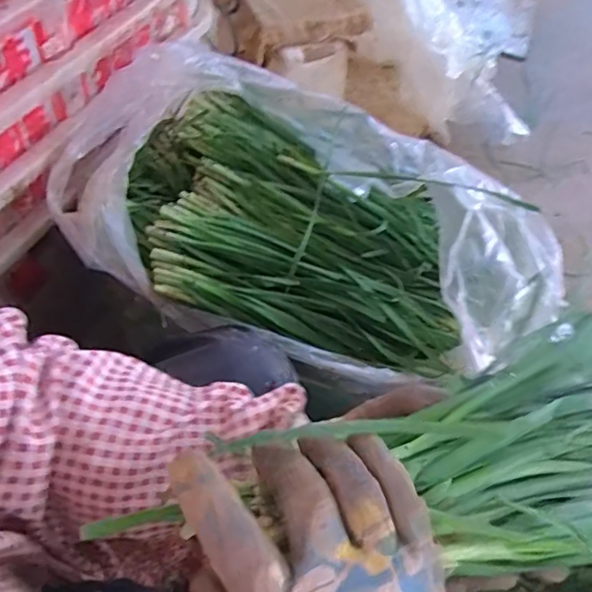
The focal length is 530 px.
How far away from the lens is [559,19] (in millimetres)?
1704

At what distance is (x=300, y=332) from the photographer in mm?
643

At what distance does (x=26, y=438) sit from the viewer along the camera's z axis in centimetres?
28.9

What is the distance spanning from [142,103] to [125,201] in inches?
4.84

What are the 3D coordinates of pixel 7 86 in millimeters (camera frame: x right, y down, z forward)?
(-287, -210, 547)

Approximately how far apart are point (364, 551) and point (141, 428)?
159 millimetres

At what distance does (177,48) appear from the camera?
632 millimetres

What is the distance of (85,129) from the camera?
634mm

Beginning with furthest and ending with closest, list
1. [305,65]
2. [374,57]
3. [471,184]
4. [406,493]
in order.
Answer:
[374,57] → [305,65] → [471,184] → [406,493]

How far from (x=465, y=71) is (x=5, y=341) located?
1213 millimetres

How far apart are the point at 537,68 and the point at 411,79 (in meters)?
0.540

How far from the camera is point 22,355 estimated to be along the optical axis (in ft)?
0.987

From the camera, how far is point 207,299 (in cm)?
62.2

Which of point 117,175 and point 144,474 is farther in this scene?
point 117,175

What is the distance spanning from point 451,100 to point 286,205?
776 millimetres

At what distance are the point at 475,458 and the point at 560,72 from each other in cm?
166.2

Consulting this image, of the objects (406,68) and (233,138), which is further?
(406,68)

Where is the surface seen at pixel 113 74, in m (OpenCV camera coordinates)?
(-0.216, -0.265, 0.645)

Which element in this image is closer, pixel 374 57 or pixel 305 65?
pixel 305 65

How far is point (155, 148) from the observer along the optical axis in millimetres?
680

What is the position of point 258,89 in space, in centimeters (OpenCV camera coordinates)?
(-5.0, -28.0, 72.0)

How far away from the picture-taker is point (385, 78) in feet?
4.726

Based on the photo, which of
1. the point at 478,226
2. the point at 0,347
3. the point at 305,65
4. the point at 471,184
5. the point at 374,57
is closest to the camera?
the point at 0,347
